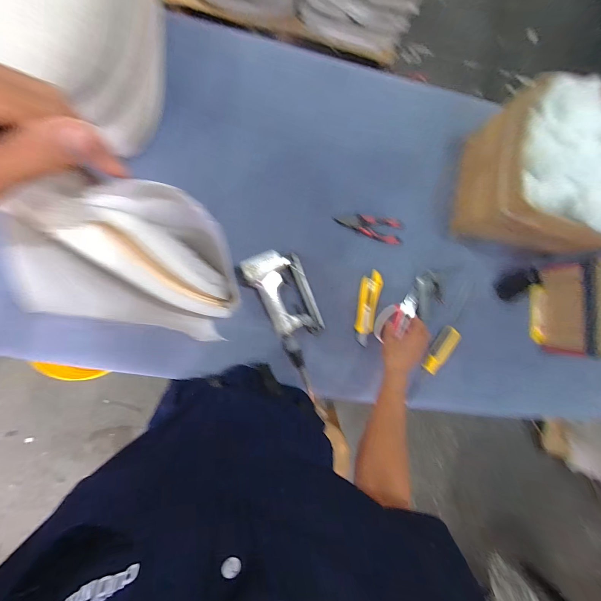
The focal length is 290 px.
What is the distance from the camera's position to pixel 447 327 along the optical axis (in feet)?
2.168

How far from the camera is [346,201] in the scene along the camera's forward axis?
0.679m

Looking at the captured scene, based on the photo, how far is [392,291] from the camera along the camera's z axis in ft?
2.111

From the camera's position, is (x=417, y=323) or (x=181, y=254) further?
(x=417, y=323)

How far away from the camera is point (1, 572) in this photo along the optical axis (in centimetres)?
19.4

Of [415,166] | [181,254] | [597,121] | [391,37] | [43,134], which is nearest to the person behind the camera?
[43,134]

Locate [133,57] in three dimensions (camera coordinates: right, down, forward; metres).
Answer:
(-0.276, -0.401, 0.473)

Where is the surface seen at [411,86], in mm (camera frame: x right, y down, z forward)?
(268, -513, 686)

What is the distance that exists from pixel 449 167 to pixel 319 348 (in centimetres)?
52.2

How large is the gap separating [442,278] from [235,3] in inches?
54.59

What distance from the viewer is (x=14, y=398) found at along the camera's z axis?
1.215m

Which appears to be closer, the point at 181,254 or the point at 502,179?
the point at 181,254

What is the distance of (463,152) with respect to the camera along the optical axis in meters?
0.644

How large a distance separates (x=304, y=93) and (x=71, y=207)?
2.289 feet

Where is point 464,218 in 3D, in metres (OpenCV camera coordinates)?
(0.361, -0.179, 0.628)

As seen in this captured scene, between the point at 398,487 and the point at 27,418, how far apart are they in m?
1.562

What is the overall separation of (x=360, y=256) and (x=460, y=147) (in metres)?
0.340

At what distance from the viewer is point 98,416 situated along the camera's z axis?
4.245 feet

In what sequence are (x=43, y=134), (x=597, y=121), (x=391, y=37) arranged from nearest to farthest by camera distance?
1. (x=43, y=134)
2. (x=597, y=121)
3. (x=391, y=37)

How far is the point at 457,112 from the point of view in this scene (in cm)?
65.5

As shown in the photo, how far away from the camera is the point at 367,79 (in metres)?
0.686

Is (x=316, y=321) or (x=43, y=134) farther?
(x=316, y=321)

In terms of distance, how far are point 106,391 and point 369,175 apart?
141.7 cm
